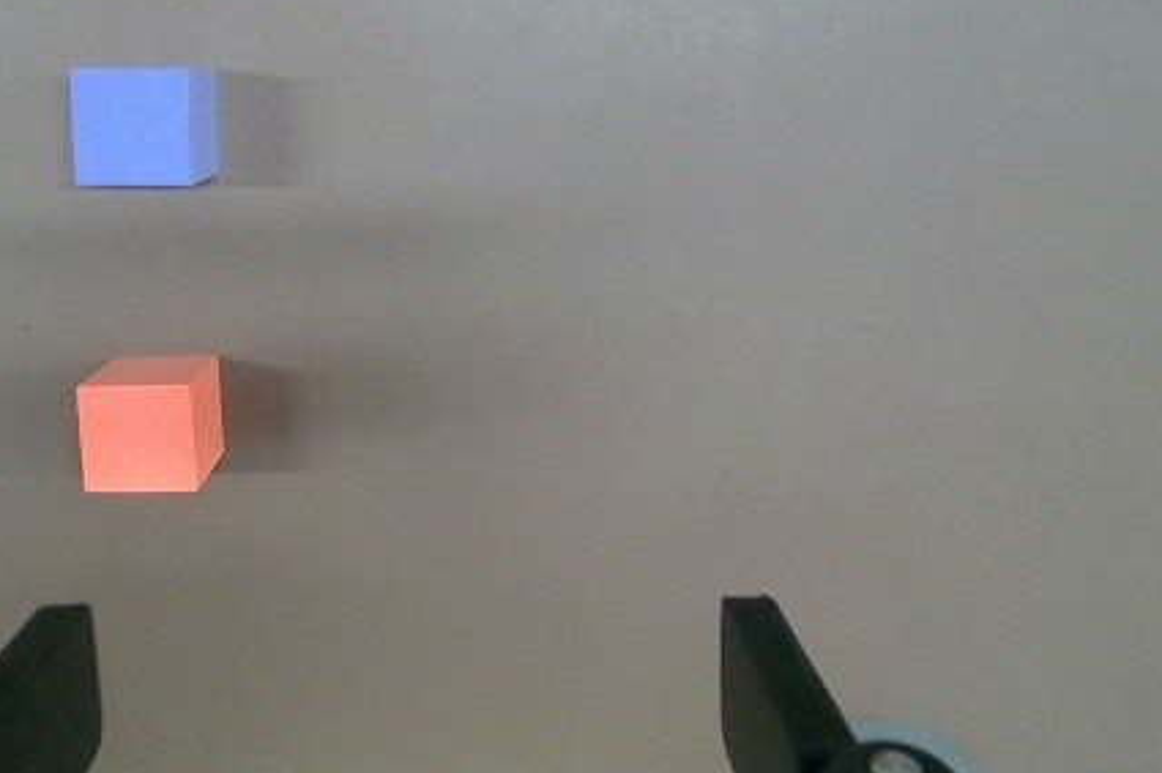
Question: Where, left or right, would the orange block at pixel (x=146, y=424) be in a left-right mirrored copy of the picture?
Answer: Right

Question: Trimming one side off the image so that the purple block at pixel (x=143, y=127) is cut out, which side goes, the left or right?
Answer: Left

